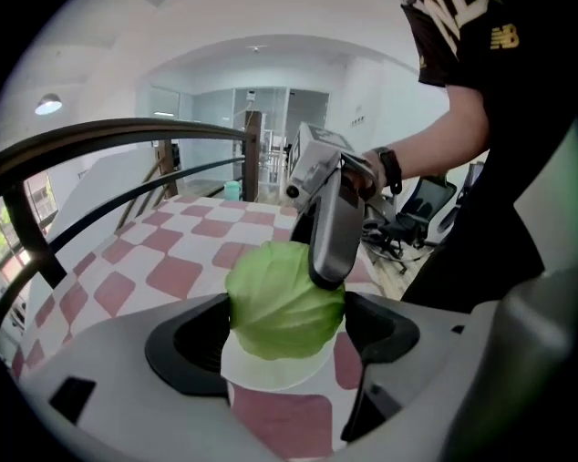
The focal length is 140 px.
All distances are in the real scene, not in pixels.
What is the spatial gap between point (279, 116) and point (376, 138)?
2739 millimetres

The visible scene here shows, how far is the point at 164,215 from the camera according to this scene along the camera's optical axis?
359 mm

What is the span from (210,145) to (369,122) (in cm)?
368.8

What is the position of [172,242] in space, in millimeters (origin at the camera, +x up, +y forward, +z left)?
(-30, 274, 279)

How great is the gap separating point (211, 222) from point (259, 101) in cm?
397.0

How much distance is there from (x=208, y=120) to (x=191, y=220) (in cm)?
436.5

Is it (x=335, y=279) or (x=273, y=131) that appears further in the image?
(x=273, y=131)

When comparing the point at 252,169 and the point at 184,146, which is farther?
the point at 184,146

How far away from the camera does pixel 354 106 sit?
5.511ft

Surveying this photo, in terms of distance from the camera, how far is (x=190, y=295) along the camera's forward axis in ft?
0.617

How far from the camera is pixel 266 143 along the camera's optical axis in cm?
315.4

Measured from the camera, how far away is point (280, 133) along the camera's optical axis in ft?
9.984

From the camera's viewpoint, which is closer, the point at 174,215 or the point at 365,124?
the point at 174,215

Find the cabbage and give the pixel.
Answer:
[283, 302]

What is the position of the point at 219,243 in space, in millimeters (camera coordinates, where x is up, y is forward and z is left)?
(-30, 301, 162)

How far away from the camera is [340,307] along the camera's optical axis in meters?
0.102

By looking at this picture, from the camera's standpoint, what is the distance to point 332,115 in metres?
2.662

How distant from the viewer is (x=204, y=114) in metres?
2.745
